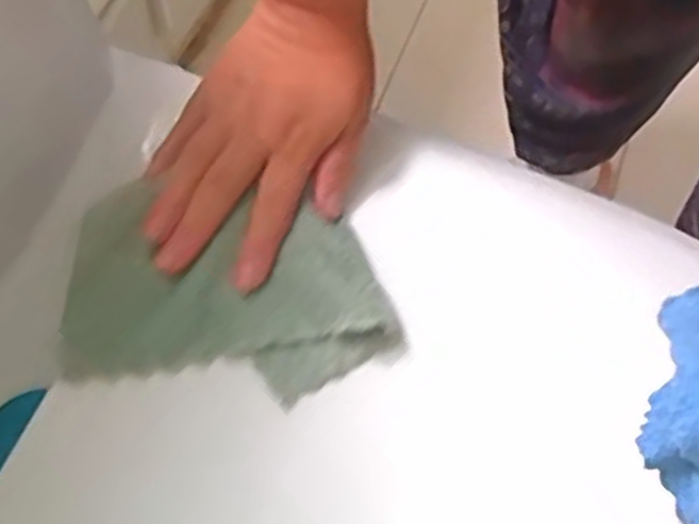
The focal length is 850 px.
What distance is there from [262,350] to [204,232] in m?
0.066

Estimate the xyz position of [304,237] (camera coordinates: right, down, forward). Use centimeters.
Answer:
(-2.3, -1.3, 43.9)

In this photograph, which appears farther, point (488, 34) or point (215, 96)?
point (488, 34)

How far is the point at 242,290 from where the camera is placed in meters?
0.429

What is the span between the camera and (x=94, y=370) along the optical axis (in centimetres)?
41.3

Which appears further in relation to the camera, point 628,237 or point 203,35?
point 203,35

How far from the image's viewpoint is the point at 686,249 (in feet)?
1.543

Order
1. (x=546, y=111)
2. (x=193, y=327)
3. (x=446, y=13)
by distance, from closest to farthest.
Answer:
(x=193, y=327) < (x=546, y=111) < (x=446, y=13)

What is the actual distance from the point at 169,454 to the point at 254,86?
18.8cm

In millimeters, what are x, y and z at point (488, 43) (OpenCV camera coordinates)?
(185, -292, 1107)

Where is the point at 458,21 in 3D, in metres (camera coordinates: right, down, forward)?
(0.141, -0.314, 1.087)

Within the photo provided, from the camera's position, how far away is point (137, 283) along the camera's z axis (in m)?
0.427

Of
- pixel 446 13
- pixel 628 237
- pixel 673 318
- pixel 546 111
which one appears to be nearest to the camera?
pixel 673 318

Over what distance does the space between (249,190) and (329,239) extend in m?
0.048

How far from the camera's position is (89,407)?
40.9cm

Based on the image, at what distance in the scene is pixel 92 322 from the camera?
42.1 centimetres

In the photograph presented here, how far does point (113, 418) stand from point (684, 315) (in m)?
0.269

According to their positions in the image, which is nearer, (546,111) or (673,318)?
(673,318)

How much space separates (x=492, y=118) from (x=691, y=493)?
2.716 feet

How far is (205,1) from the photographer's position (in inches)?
42.53

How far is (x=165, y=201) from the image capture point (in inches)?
17.02

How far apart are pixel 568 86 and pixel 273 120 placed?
1.343 feet

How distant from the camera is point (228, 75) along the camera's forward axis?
0.445 m
